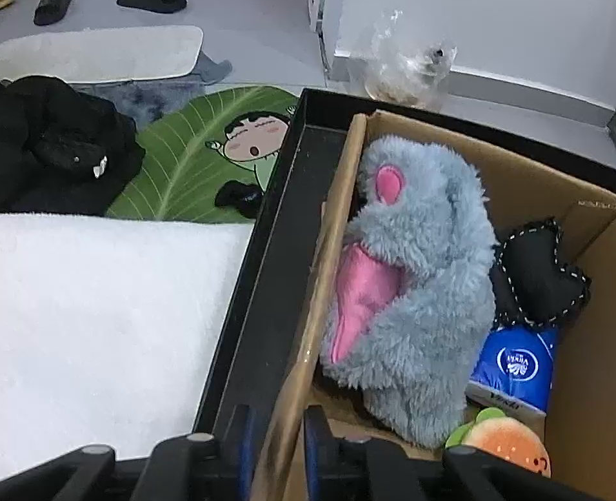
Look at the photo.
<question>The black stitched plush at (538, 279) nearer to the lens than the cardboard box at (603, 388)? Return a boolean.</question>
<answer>False</answer>
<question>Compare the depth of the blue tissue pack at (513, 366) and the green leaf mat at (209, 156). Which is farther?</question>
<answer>That's the green leaf mat.</answer>
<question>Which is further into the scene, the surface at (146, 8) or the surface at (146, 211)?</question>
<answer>The surface at (146, 8) lies farther out.</answer>
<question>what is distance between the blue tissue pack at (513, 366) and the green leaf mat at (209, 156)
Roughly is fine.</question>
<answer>Just about 34 inches.</answer>
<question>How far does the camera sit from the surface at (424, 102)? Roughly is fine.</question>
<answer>42 inches.</answer>
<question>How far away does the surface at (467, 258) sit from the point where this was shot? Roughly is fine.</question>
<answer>The depth is 7 inches.</answer>
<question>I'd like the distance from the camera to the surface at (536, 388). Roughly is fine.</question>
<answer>That's 9 inches.</answer>
